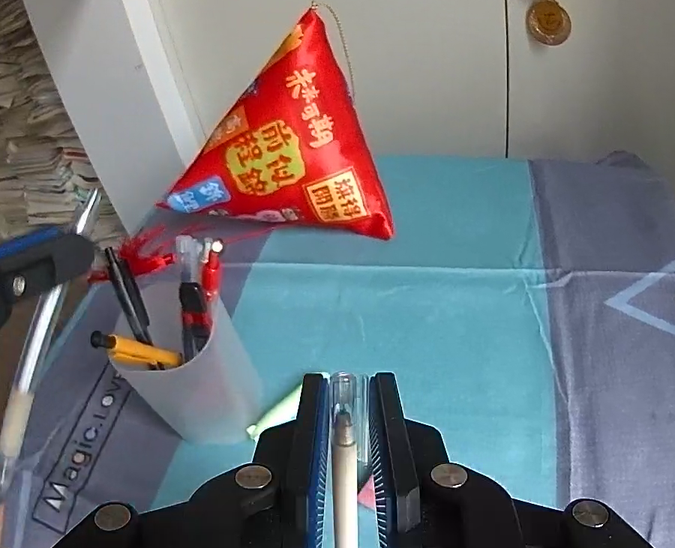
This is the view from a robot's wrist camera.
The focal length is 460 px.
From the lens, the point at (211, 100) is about 73.6 cm away.
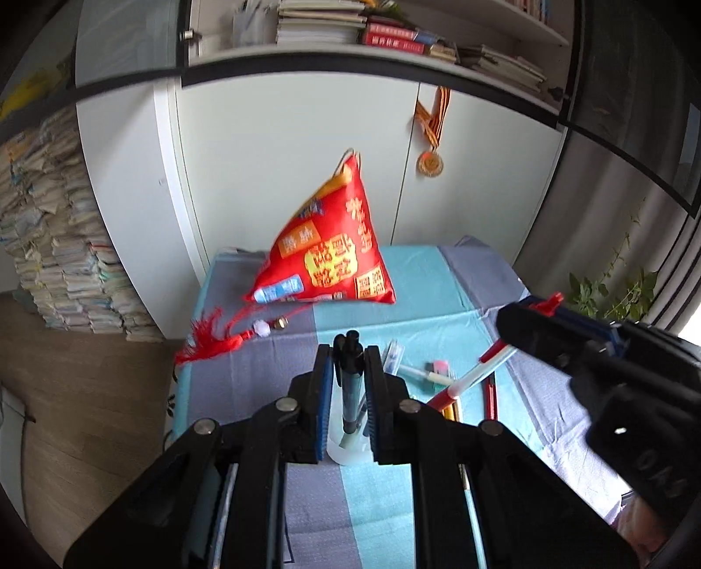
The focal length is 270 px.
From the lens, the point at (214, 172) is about 51.2 cm away.
